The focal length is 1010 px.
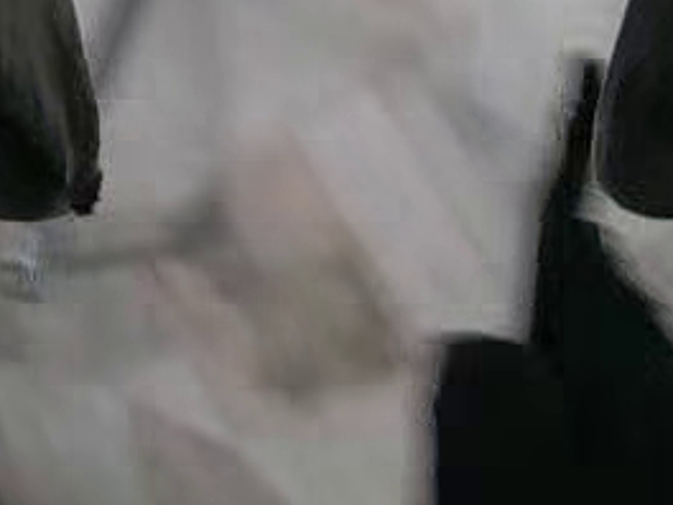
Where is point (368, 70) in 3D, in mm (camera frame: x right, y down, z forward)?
(28, -168, 941)

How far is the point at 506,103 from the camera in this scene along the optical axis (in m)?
0.910

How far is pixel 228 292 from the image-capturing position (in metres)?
1.196

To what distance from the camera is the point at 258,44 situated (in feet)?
3.184

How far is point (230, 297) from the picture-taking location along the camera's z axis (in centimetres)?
120.0

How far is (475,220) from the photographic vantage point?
0.994 meters

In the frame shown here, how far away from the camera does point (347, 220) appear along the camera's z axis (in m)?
1.058

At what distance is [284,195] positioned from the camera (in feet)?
3.508

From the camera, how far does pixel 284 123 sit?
39.96 inches

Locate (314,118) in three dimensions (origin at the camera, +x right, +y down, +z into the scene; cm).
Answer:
(-2.3, -13.1, 99.6)

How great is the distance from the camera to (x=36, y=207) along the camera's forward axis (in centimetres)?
9.7
